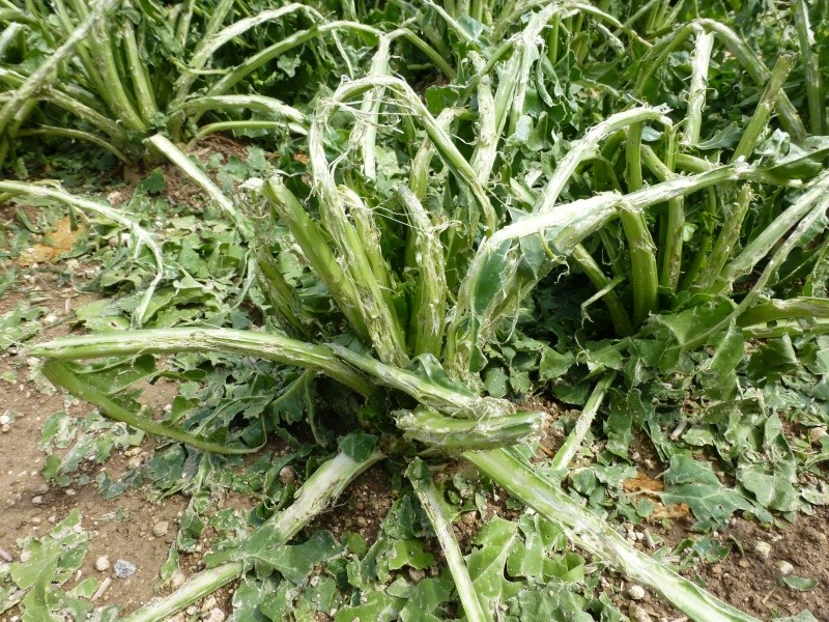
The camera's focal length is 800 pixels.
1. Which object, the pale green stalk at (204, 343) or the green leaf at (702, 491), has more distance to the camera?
The green leaf is farther.
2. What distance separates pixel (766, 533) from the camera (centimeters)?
56.1 centimeters from the camera.
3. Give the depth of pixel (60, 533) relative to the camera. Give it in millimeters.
Approximately 547 millimeters.
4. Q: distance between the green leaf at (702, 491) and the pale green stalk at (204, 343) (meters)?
About 0.362 meters.
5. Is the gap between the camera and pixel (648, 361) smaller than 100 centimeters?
Yes
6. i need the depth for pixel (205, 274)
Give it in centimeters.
Pixel (205, 274) sits about 74.1 centimeters away.
